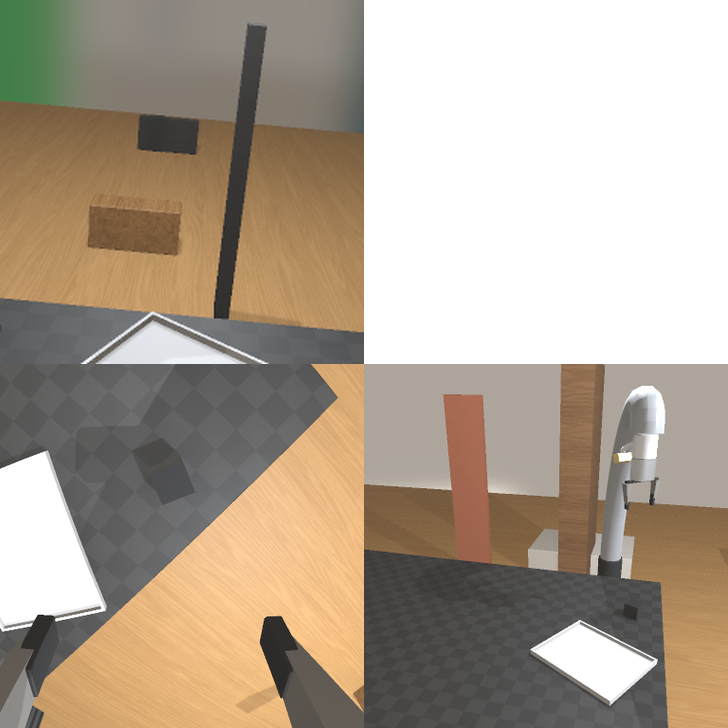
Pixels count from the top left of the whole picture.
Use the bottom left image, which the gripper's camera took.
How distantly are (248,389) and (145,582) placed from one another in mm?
296

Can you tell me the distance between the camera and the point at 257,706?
1701 millimetres

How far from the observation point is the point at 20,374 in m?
0.357

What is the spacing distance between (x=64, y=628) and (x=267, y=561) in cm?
101.6

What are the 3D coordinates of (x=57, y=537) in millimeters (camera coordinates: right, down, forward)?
(-171, -11, 441)

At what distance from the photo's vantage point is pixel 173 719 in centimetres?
170.4

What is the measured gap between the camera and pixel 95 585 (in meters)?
0.464

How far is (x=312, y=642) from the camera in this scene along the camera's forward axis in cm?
154.9

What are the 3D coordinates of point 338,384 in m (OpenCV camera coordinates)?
(0.609, -0.608, 1.103)

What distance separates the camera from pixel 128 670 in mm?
1546

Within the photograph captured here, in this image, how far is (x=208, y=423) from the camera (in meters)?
0.399

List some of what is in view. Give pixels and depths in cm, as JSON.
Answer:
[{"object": "block", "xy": [171, 480], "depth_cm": 38.3}, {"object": "tray", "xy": [22, 545], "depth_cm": 44.2}]

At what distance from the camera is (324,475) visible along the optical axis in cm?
123.6
